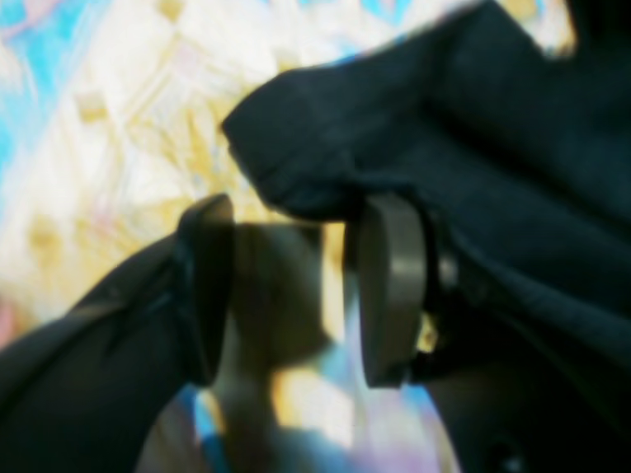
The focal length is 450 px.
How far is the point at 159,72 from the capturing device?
115 mm

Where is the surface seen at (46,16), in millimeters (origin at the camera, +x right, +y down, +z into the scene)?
(-67, -55, 112)

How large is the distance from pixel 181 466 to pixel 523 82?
131 mm

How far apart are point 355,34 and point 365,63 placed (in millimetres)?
11

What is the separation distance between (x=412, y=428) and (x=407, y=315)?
2.03 inches

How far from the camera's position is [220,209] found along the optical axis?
0.099 m

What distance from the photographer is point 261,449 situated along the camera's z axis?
0.112 m

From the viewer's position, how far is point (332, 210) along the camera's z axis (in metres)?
0.109

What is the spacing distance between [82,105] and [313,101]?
5.8 centimetres

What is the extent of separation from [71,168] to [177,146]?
27 millimetres

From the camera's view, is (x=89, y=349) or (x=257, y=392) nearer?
(x=89, y=349)

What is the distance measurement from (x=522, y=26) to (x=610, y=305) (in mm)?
78

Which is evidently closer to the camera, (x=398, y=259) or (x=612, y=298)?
(x=398, y=259)

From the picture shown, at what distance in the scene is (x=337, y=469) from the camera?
0.114 m

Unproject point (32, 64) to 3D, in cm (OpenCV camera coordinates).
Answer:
(-7.0, -4.2, 11.1)

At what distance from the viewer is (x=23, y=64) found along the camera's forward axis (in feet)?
0.363

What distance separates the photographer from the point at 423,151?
11.5 cm

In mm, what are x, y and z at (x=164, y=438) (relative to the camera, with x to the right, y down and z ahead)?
(-38, 51, 110)

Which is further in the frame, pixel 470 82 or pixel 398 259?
pixel 470 82

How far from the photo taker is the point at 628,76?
118 millimetres

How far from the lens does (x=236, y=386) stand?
0.113 meters
